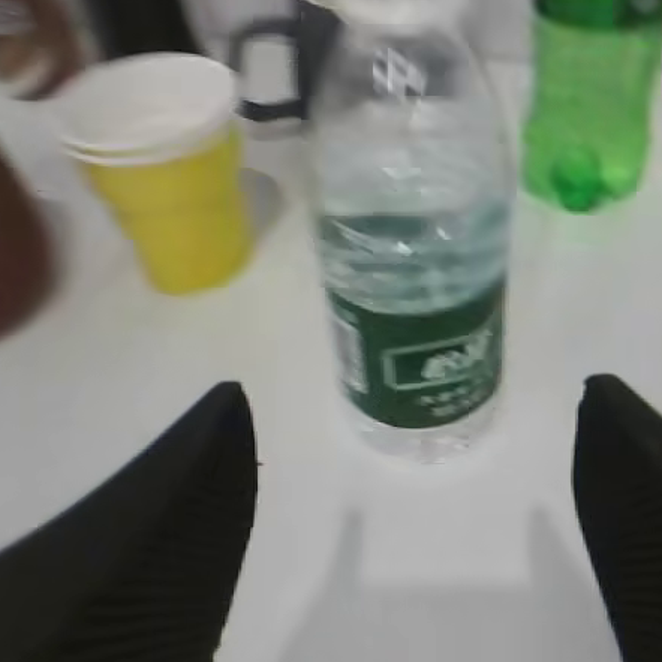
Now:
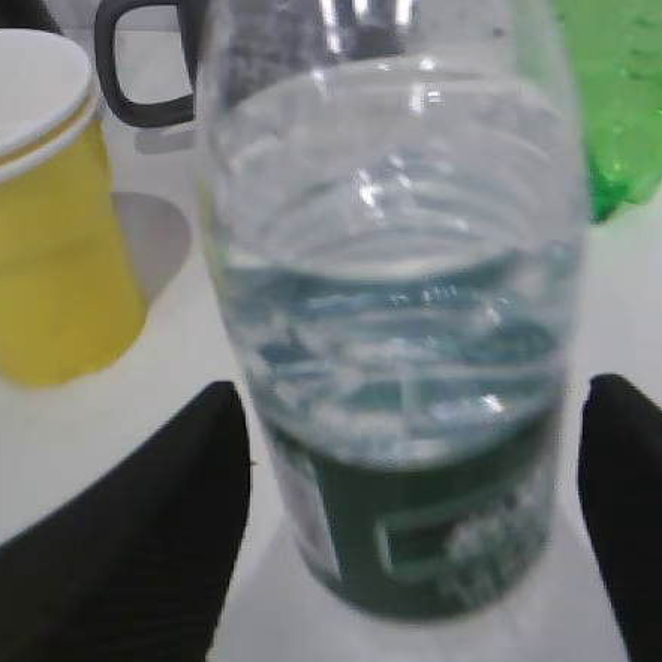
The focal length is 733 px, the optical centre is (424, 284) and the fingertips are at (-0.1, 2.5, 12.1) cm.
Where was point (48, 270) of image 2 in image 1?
[194, 215]
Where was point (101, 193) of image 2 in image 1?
[231, 168]
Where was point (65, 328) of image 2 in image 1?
[199, 255]
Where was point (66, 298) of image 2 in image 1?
[202, 235]
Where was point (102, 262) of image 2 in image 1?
[227, 213]
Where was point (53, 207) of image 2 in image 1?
[202, 175]
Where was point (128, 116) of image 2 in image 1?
[248, 112]
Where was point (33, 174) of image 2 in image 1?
[193, 153]
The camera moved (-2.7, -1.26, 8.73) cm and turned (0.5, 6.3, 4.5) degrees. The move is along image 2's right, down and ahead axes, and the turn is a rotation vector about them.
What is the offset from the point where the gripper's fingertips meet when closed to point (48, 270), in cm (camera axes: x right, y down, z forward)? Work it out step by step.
Same point in image 1: (194, 215)
Lens distortion: small
Corrected for the turn = (194, 215) rotated by (-0.5, -6.3, -4.5) degrees = (97, 241)
Shift in x = 97 - 48 = 49 px
Pixels from centre = 97 - 424 = -327 px
Depth = (focal length * move right - pixels from centre * move ahead) / shift = (733 * (-2.7) - (-327) * 8.73) / 49 = (-1979.1 - (-2854.71)) / 49 = 875.61 / 49 = 17.9 cm
Right of the camera = (x - centre x) * depth / focal length = (48 - 424) * 17.9 / 733 = -9.2 cm
Down from the camera = (y - centre y) * depth / focal length = (270 - 284) * 17.9 / 733 = -0.3 cm
From the fingertips = (right, down, depth) - fingertips = (-9.2, -0.3, 17.9) - (-0.1, 2.5, 12.1) = (-9.1, -2.8, 5.8) cm
Is that point where the fingertips would close? no
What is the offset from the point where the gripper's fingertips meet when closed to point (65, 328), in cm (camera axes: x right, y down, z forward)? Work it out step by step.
Same point in image 1: (199, 255)
Lens distortion: small
Corrected for the turn = (199, 255) rotated by (-0.5, -6.3, -4.5) degrees = (106, 282)
Shift in y = 282 - 328 = -46 px
Pixels from centre = 282 - 284 = -2 px
Depth = (focal length * move down - pixels from centre * move ahead) / shift = (733 * (-1.26) - (-2) * 8.73) / (-46) = (-923.58 - (-17.46)) / (-46) = -906.12 / (-46) = 19.7 cm
Right of the camera = (x - centre x) * depth / focal length = (65 - 424) * 19.7 / 733 = -9.6 cm
Down from the camera = (y - centre y) * depth / focal length = (328 - 284) * 19.7 / 733 = 1.2 cm
From the fingertips = (right, down, depth) - fingertips = (-9.6, 1.2, 19.7) - (-0.1, 2.5, 12.1) = (-9.5, -1.3, 7.6) cm
Is that point where the fingertips would close? no
